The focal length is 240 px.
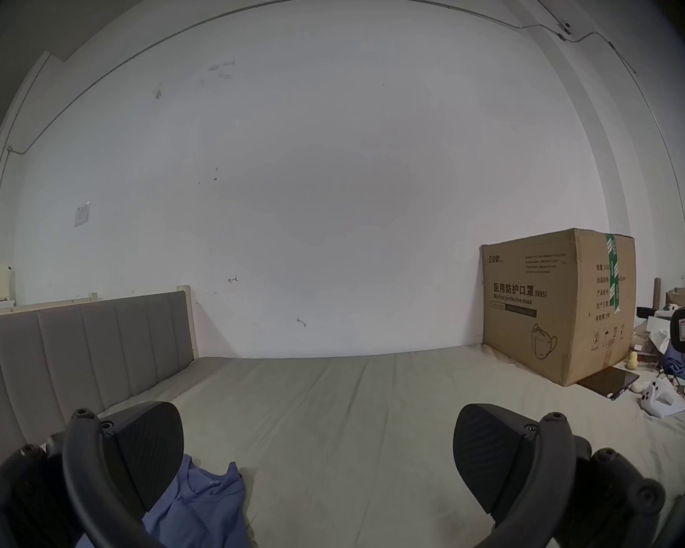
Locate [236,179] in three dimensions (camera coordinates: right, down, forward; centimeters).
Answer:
(-53.8, -50.1, 113.0)

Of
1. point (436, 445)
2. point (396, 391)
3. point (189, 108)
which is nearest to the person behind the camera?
point (436, 445)

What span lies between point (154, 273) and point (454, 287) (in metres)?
1.625

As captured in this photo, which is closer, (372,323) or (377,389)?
(377,389)

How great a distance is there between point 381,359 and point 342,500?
75.0 centimetres

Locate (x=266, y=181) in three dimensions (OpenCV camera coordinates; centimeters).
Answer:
(-37.1, -46.8, 113.3)

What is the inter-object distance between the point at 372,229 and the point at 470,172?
639mm

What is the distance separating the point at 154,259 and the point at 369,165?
1.282 m

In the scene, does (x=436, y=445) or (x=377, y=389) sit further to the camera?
(x=377, y=389)

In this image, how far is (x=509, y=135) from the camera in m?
1.125

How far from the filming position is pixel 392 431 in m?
0.497

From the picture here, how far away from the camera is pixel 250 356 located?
1128 mm

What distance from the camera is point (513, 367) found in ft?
2.474

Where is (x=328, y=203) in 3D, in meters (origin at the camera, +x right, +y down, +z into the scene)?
(-0.063, -0.333, 1.135)

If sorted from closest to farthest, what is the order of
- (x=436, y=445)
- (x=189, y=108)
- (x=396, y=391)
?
(x=436, y=445)
(x=396, y=391)
(x=189, y=108)

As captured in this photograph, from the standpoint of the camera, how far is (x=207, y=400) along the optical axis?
0.635 meters

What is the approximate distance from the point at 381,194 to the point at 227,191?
0.777 metres

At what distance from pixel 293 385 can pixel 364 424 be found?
1.110 feet

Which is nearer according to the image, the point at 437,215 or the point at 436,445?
the point at 436,445

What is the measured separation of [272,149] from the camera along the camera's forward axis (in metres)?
1.132

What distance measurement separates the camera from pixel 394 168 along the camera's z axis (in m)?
1.135

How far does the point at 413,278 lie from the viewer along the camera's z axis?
3.732 ft

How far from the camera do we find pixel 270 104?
1.132 m
